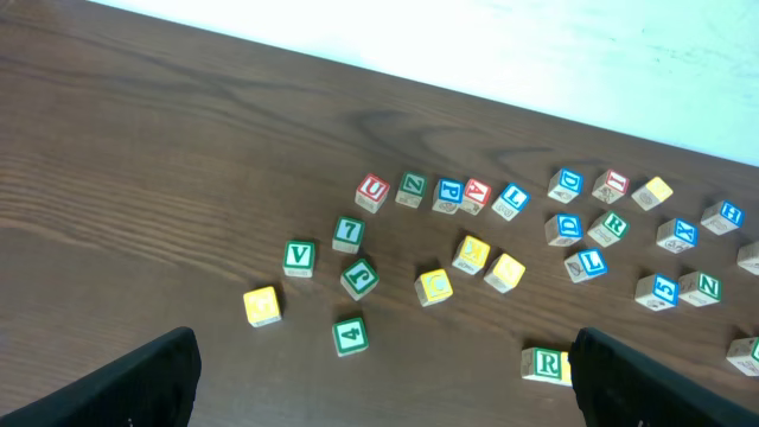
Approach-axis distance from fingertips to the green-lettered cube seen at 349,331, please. Estimated 22 cm.
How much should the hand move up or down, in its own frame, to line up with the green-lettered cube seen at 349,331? Move the gripper 20 cm down.
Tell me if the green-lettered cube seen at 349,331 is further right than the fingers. No
